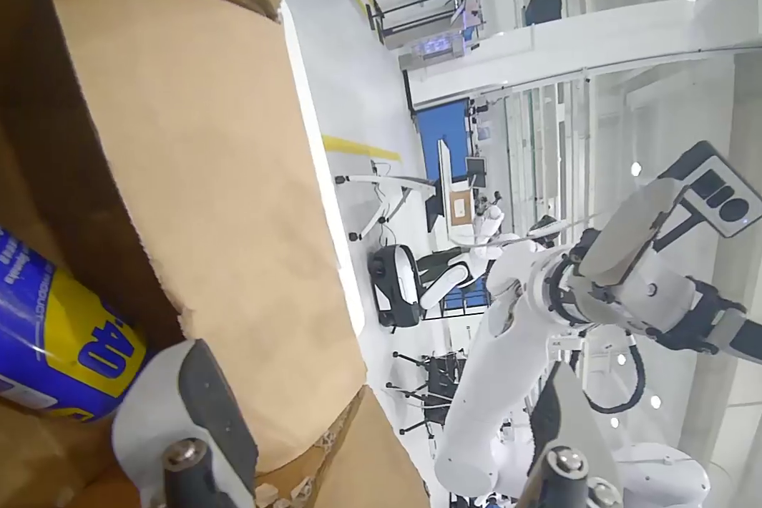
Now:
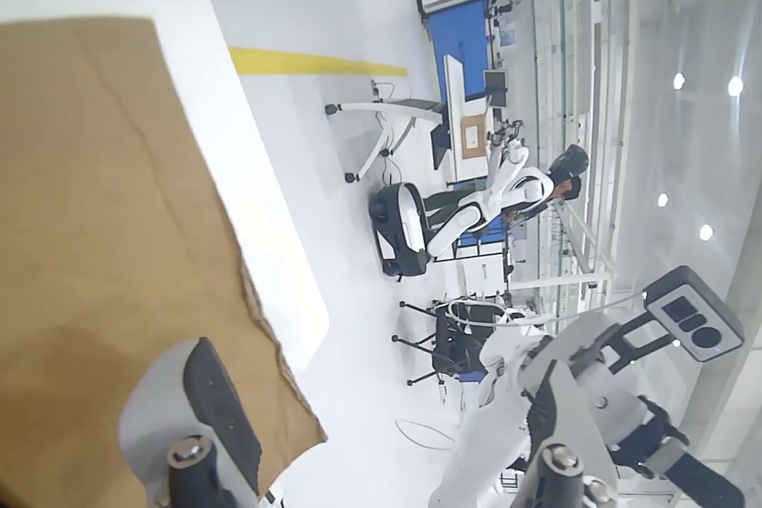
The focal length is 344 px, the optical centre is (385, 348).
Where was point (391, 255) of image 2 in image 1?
[386, 306]
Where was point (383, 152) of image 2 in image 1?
[381, 219]
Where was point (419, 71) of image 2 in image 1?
[409, 157]
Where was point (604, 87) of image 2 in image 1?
[570, 174]
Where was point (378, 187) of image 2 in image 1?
[376, 248]
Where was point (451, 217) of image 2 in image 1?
[441, 275]
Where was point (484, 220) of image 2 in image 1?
[471, 277]
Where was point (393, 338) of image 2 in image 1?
[388, 384]
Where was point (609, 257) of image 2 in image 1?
hidden
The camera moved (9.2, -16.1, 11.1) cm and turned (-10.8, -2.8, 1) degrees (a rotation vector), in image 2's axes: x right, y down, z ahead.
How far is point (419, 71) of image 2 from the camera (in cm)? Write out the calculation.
Same point in image 1: (409, 157)
Lens distortion: too large to triangulate
Depth by eye ~ 394.2 cm
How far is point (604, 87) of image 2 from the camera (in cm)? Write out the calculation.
Same point in image 1: (570, 174)
Lens distortion: too large to triangulate
Depth by eye ~ 465.5 cm
